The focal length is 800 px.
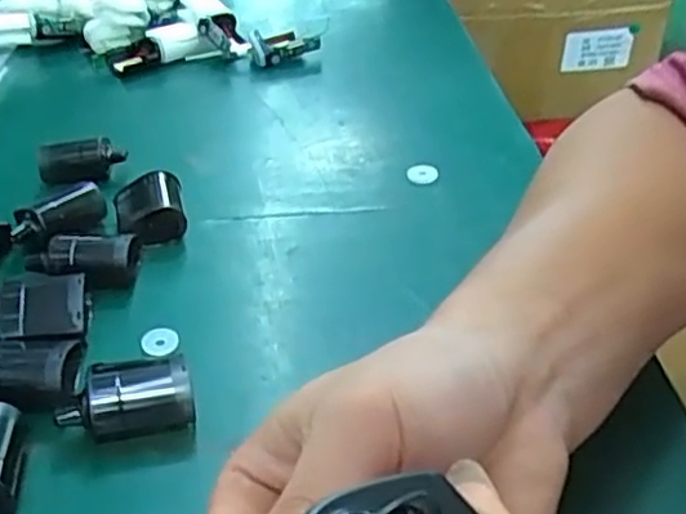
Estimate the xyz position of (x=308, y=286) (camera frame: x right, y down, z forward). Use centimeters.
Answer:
(-1.8, 1.5, 40.0)

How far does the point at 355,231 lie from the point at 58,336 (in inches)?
6.70

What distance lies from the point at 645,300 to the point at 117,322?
0.220 meters

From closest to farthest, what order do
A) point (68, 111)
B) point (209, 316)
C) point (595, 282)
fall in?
point (595, 282)
point (209, 316)
point (68, 111)

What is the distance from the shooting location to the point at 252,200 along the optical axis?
0.470 meters

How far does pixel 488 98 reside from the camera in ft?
1.973

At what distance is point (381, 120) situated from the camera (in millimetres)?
566

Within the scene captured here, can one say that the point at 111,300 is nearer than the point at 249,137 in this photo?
Yes

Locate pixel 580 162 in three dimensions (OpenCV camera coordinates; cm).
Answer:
(9.5, -3.8, 35.6)

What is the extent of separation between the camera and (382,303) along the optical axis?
0.384m

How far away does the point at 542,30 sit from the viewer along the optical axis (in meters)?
1.047

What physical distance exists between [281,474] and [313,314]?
0.165 m

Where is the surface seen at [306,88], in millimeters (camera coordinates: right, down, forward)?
(-29, -127, 616)

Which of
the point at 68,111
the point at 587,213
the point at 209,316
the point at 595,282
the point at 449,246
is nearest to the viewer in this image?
the point at 595,282

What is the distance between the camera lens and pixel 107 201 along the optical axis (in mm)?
446

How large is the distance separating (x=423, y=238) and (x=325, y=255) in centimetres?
5.0

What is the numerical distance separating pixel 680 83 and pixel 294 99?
28.9 centimetres

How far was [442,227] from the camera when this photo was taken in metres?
0.437

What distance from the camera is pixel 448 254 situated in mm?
413

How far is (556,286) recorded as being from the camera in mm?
279

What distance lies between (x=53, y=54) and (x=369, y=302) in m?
0.455

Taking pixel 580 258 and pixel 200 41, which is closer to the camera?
pixel 580 258

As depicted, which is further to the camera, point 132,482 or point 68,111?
point 68,111
